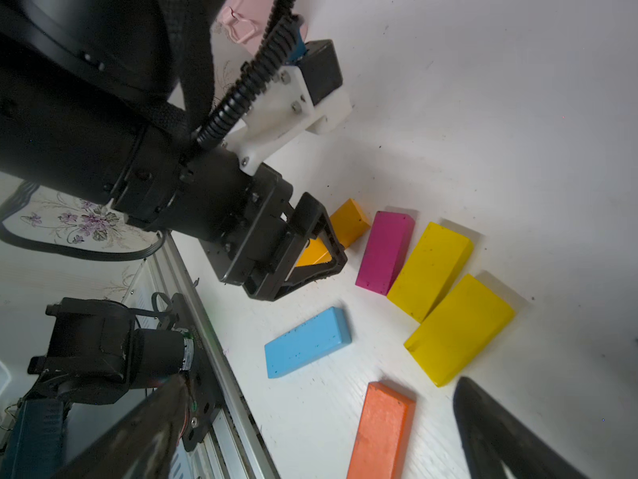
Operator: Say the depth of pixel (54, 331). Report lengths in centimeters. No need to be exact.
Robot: 23 centimeters or so.
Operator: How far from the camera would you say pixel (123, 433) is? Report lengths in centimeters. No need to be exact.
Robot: The depth is 7 centimeters.
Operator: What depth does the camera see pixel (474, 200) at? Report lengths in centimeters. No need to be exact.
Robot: Looks like 19 centimeters.
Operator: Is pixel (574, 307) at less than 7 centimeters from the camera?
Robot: no
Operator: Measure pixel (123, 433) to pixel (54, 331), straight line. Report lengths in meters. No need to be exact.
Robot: My estimate is 0.25 meters.
